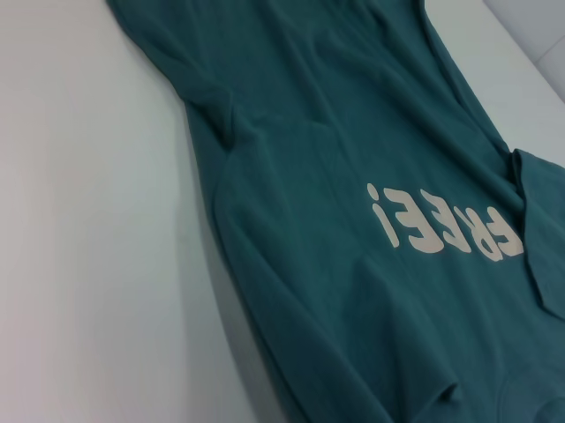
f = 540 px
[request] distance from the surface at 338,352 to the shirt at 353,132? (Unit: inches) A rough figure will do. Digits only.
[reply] 8
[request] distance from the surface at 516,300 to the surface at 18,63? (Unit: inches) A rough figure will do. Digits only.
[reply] 14
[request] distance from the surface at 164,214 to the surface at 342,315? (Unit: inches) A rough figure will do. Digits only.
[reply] 4
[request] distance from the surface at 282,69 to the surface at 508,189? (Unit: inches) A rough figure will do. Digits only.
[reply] 9
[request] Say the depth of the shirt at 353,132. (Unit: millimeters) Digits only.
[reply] 405
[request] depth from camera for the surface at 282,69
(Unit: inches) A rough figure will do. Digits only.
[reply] 16
